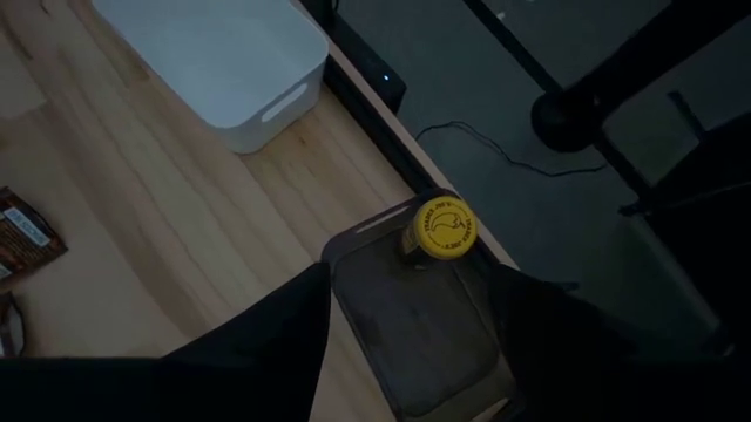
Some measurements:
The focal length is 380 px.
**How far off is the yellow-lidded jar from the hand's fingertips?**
Approximately 19.4 cm.

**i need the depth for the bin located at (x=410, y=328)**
Estimated at 38.6 cm.

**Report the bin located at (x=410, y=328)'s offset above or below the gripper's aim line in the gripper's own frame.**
It's 19.0 cm down.

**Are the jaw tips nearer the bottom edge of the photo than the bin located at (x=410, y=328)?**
No.

